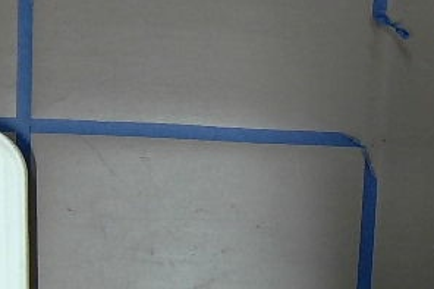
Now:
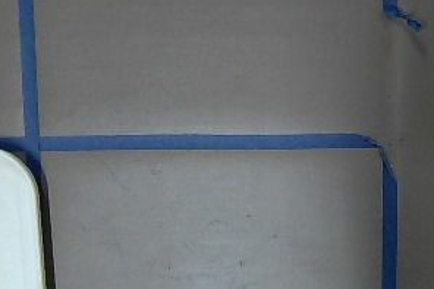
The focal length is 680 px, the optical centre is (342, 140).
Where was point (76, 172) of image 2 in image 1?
[65, 154]
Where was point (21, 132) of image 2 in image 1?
[12, 113]
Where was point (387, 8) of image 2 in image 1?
[377, 15]
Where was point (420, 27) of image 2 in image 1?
[407, 35]
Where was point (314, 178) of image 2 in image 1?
[298, 173]
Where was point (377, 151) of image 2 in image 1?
[360, 151]
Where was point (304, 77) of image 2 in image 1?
[294, 75]
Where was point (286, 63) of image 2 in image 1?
[278, 62]
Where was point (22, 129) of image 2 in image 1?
[14, 110]
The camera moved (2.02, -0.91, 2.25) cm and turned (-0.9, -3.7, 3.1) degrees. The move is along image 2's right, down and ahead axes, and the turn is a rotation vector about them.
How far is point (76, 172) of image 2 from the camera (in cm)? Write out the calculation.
In image 1: (65, 154)
Lens distortion: small
Corrected for the turn = (65, 154) rotated by (0.9, 3.7, -3.1) degrees = (116, 157)
Shift in x = 116 - 76 = 40 px
Pixels from centre = 116 - 342 = -226 px
Depth = (focal length × move right - pixels from centre × move ahead) / shift = (680 × 2.02 - (-226) × 2.25) / 40 = (1373.6 - (-508.5)) / 40 = 1882.1 / 40 = 47.1 cm
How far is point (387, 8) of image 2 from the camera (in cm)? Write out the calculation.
In image 1: (377, 15)
Lens distortion: small
Corrected for the turn = (377, 15) rotated by (0.9, 3.7, -3.1) degrees = (414, 0)
Shift in x = 414 - 387 = 27 px
Pixels from centre = 414 - 342 = 72 px
Depth = (focal length × move right - pixels from centre × move ahead) / shift = (680 × 2.02 - 72 × 2.25) / 27 = (1373.6 - 162) / 27 = 1211.6 / 27 = 44.9 cm
